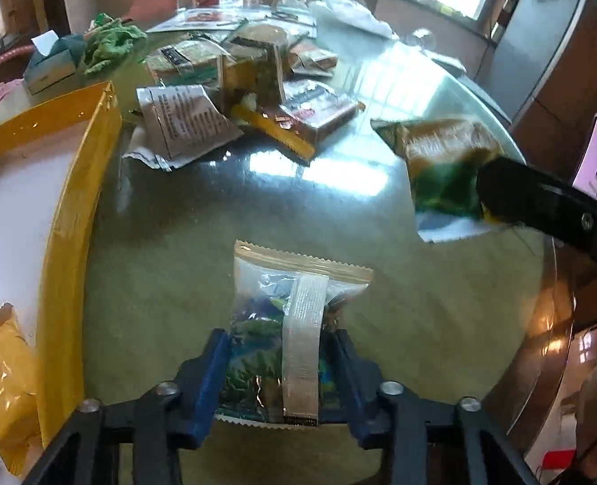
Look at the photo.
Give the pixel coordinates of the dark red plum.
can't see any dark red plum
